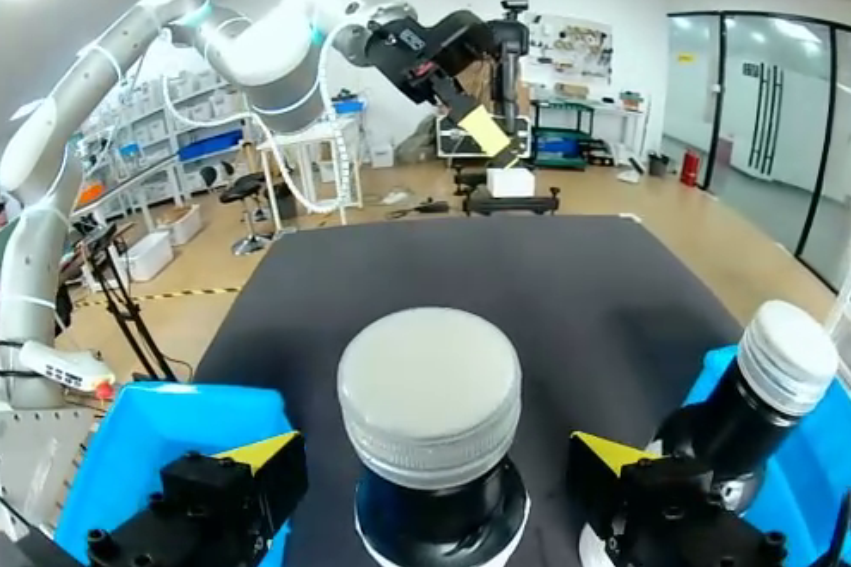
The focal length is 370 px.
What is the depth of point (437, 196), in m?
2.773
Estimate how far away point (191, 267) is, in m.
2.002
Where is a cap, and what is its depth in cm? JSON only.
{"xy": [428, 375], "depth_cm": 7.2}
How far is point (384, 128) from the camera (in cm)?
351.6
